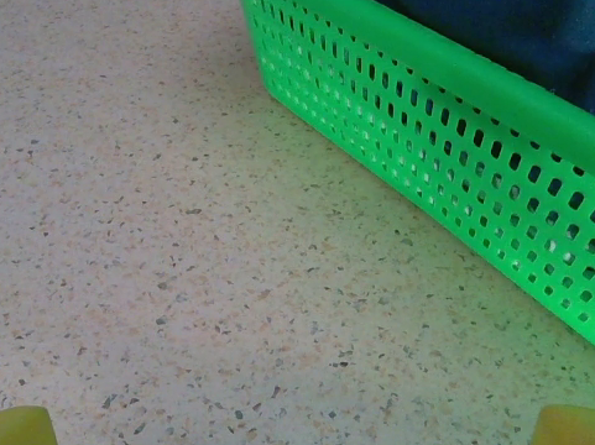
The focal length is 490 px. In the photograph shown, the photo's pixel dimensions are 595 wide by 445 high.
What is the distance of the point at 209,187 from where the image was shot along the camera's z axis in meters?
0.244

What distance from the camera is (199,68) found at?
317mm

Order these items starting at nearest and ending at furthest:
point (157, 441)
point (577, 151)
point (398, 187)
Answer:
point (577, 151) < point (157, 441) < point (398, 187)

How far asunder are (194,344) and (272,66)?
151 mm

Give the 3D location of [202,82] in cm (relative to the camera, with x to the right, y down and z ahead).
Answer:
(-6.0, -8.8, 30.7)

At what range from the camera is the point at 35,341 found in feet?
0.604

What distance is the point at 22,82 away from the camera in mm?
304

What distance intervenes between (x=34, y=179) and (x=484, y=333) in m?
0.226

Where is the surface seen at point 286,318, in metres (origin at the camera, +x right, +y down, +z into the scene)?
(-0.005, 0.039, 0.194)

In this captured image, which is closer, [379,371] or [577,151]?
[577,151]

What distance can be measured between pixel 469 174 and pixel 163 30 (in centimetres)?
26.1

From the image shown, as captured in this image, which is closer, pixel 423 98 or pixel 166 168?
pixel 423 98

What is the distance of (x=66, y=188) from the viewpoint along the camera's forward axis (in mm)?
241

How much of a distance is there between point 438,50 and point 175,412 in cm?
14.8

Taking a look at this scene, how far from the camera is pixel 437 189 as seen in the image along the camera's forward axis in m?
0.205

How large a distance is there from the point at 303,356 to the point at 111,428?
0.240 feet

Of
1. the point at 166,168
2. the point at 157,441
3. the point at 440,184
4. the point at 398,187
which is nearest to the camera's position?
the point at 157,441

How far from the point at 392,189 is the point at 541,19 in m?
0.114

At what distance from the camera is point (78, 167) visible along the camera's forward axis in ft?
0.828

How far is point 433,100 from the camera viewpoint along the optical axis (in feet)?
0.569

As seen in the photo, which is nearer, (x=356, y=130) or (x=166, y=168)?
(x=356, y=130)

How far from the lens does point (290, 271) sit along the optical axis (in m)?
0.210

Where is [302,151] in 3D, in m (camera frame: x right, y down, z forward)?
(0.003, -0.038, 0.264)
